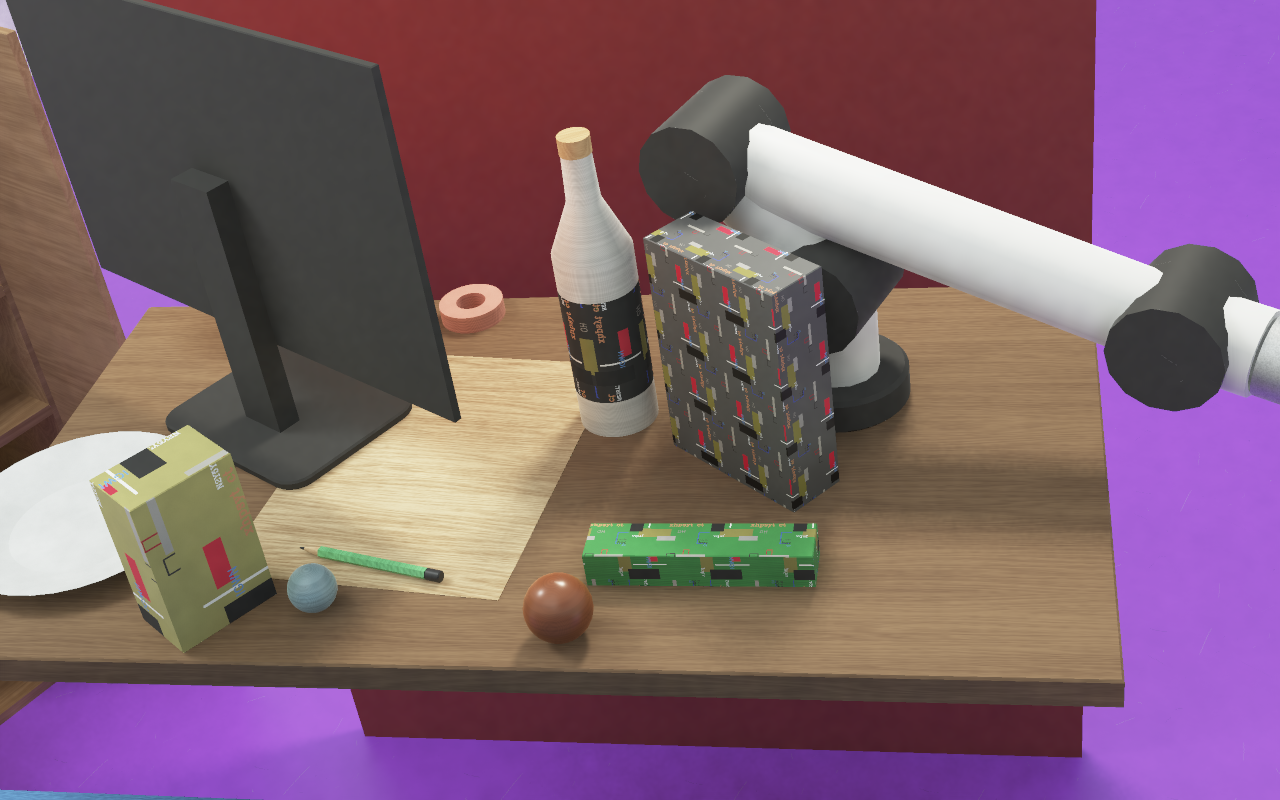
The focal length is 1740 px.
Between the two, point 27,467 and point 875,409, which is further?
point 27,467

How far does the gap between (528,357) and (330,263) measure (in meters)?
0.310

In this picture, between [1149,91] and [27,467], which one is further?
[1149,91]

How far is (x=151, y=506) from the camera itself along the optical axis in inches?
55.49

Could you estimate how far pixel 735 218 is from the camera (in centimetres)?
156.5

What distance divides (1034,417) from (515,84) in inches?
28.64

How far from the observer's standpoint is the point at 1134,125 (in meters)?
3.935

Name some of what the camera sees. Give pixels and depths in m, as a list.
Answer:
- pencil (377, 563): 1.536 m
- ball (558, 608): 1.398 m

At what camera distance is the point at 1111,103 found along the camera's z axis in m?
4.036

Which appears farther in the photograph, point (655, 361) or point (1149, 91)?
point (1149, 91)

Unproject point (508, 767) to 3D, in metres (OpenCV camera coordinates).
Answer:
(-0.194, 0.543, 2.572)

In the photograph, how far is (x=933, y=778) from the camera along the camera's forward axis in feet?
8.032

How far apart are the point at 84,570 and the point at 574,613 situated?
0.492 m

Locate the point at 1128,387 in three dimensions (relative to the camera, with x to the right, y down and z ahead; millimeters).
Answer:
(410, -10, 1463)

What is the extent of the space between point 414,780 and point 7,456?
3.056 feet

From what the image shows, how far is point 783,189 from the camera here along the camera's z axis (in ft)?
5.011

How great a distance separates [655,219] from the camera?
204.4 cm

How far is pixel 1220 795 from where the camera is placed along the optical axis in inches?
92.81
